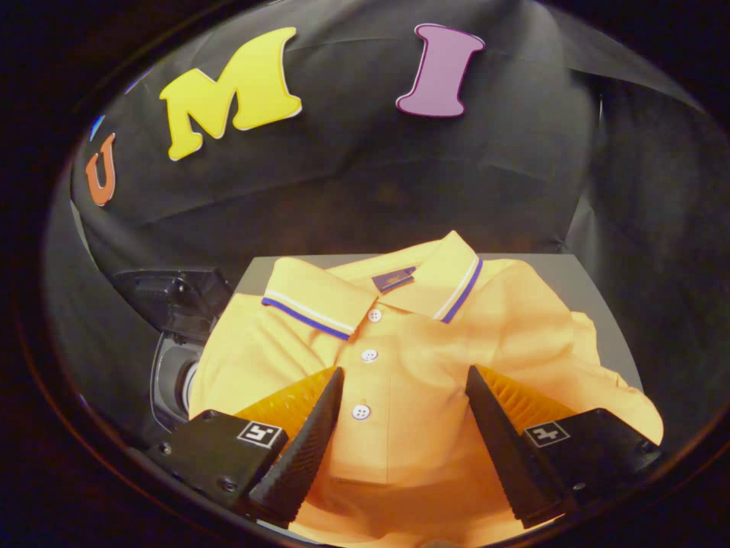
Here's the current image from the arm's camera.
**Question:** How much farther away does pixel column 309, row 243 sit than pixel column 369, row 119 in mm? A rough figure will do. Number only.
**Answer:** 268

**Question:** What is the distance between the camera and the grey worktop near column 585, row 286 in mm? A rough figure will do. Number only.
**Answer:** 148

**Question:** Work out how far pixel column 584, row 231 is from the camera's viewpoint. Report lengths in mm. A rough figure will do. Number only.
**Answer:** 359

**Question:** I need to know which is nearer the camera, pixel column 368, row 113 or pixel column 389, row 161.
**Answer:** pixel column 368, row 113

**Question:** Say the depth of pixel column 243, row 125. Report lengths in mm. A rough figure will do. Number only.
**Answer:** 371

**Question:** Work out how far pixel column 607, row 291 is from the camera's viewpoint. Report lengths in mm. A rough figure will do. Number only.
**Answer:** 317

